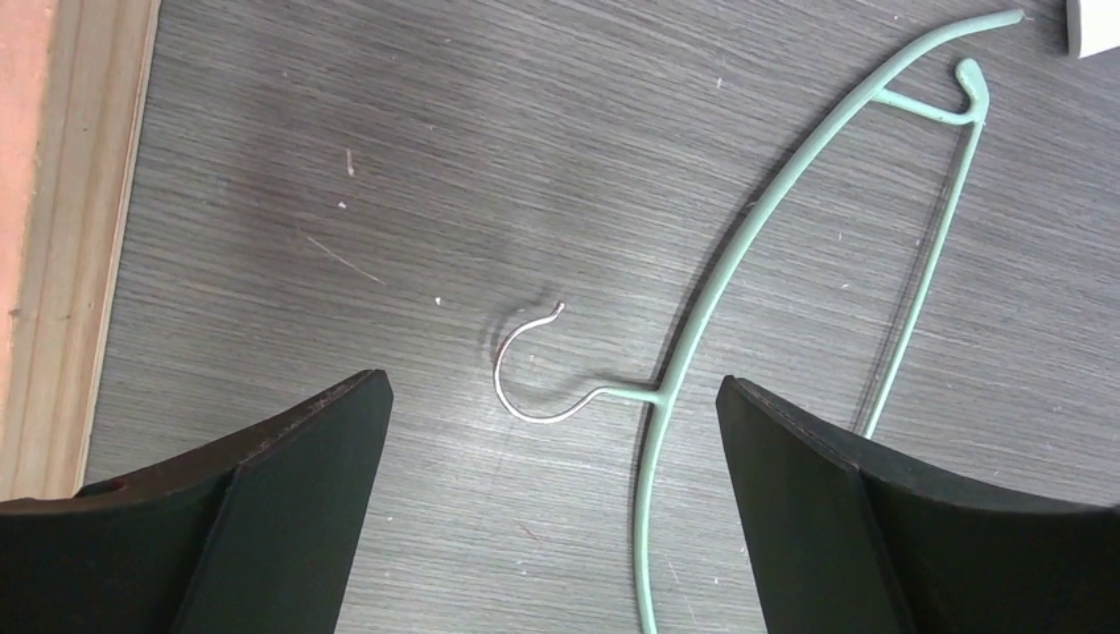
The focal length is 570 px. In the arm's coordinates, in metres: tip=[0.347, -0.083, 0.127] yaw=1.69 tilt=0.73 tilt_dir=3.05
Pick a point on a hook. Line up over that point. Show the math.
Hook: at (499, 374)
Where the gripper would land: (512, 327)
Offset right in the picture ≈ -0.004 m
Offset up in the picture ≈ -0.025 m
Picture right, in the arm's axes = (cos(yaw), sin(yaw)) = (cos(1.69), sin(1.69)) = (-0.119, 0.993)
Picture up, in the arm's axes = (-sin(yaw), cos(yaw)) = (-0.993, -0.119)
Move = offset right * picture right + offset up * picture up = -0.004 * (-0.119, 0.993) + (-0.025) * (-0.993, -0.119) = (0.025, -0.001) m
Target = tip + move = (0.347, -0.083) + (0.025, -0.001) = (0.372, -0.084) m
Distance to move = sqrt(0.025^2 + (-0.001)^2) = 0.025 m
Lined up to begin with (within 0.02 m)? 0.025 >= 0.02, so no
